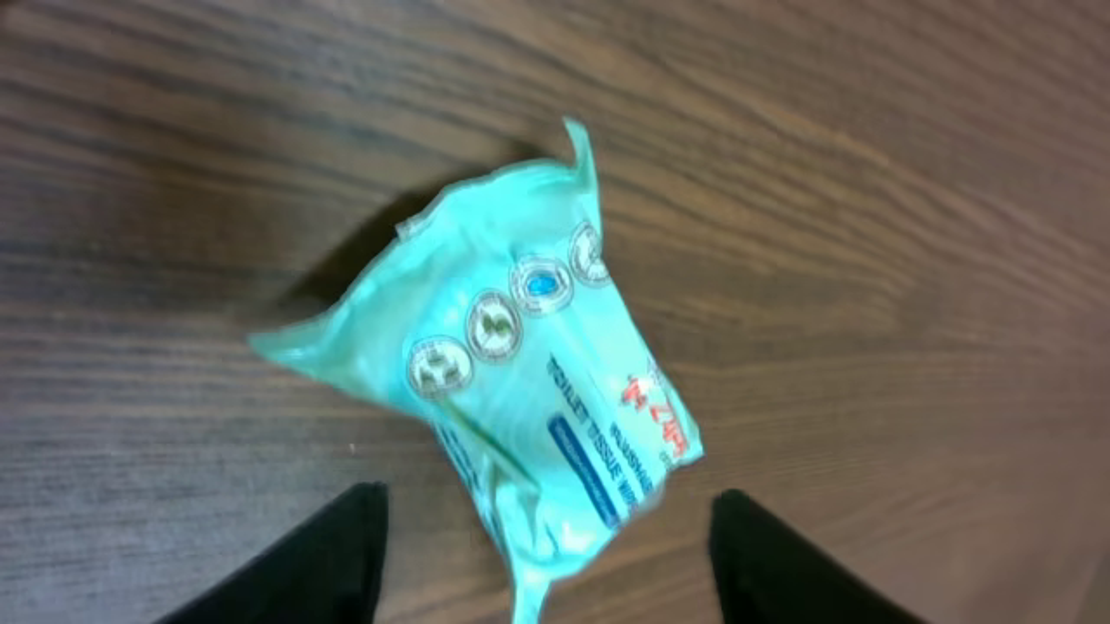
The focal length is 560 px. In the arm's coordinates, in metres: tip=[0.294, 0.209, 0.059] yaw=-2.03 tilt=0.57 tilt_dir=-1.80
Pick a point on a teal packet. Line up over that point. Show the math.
Teal packet: pixel (476, 335)
Spot straight below the gripper: (482, 445)
Offset right in the picture: about 0.003 m
Offset up in the picture: about 0.021 m
Picture right, in the arm's axes = (cos(yaw), sin(yaw)) = (cos(-2.03), sin(-2.03)) = (-0.443, -0.896)
Picture up, in the arm's axes = (-sin(yaw), cos(yaw)) = (0.896, -0.443)
Move = offset right * picture right + offset up * picture up = 0.003 * (-0.443, -0.896) + 0.021 * (0.896, -0.443) = (0.017, -0.012) m
Goal = tip + move = (0.294, 0.209) + (0.017, -0.012) = (0.311, 0.197) m
Distance to move = sqrt(0.017^2 + (-0.012)^2) = 0.021 m
Lined up before the move (within 0.02 m)? 0.021 >= 0.02, so no
